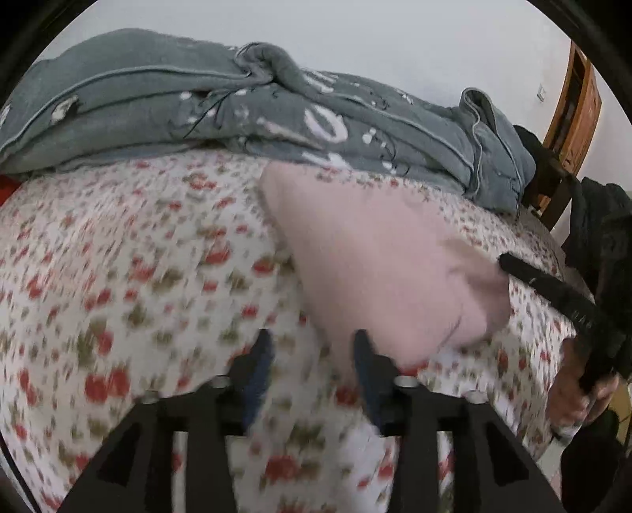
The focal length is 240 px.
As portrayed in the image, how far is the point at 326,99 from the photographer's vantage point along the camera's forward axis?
1.260ft

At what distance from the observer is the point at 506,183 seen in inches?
19.65

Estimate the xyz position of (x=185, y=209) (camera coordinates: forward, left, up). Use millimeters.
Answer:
(256, 151, 78)

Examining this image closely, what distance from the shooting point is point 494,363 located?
18.1 cm

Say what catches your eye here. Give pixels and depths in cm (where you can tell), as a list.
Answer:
- folded pink knit garment (379,257)
- flowered bedsheet (118,276): 16.3 cm

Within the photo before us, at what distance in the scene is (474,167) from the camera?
0.510 m

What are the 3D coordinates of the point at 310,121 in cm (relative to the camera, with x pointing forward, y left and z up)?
(37.3, 0.3, 27.4)

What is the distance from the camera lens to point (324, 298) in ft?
0.523

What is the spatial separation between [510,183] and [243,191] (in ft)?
2.364

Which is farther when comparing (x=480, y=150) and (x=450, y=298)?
(x=480, y=150)

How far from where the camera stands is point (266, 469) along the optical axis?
104mm

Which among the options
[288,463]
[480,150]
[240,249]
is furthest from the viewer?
[480,150]

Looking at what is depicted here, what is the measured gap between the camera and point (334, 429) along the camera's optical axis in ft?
0.422

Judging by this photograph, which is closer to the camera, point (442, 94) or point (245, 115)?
point (245, 115)

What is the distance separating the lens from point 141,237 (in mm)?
202

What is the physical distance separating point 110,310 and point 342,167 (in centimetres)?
44.1

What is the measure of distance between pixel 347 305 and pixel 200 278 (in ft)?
0.412

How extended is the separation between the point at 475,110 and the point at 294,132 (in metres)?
0.581
